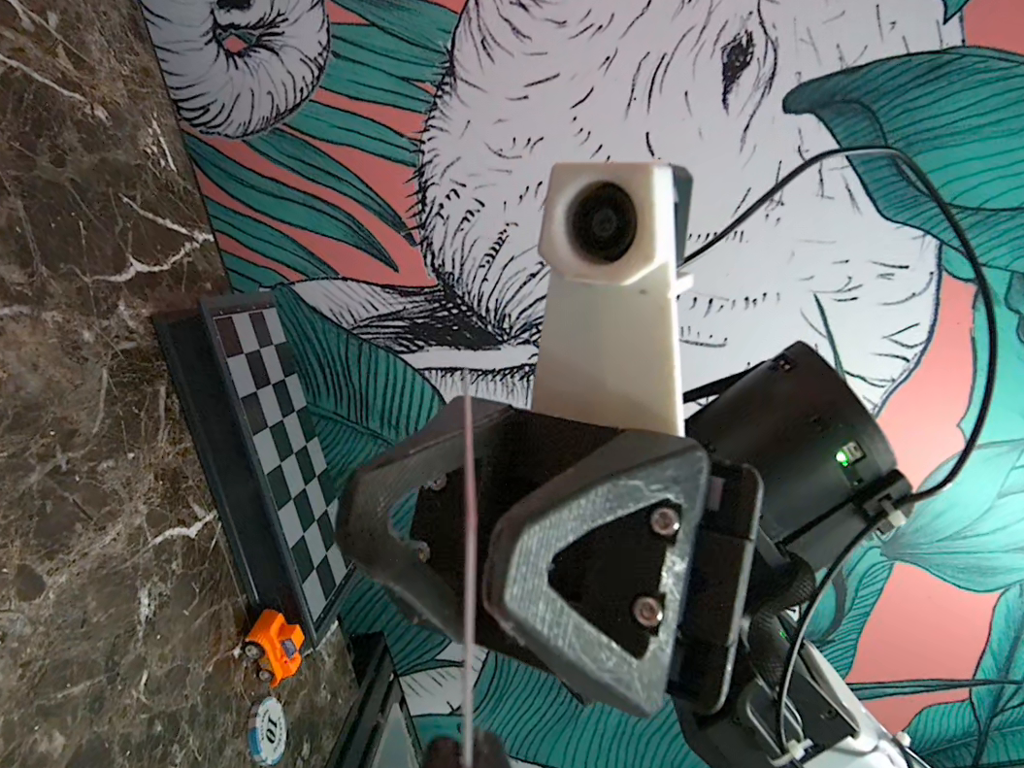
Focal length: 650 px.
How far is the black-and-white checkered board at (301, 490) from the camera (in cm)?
49.0
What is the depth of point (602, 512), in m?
0.144
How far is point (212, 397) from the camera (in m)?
0.458
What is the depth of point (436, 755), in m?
0.086
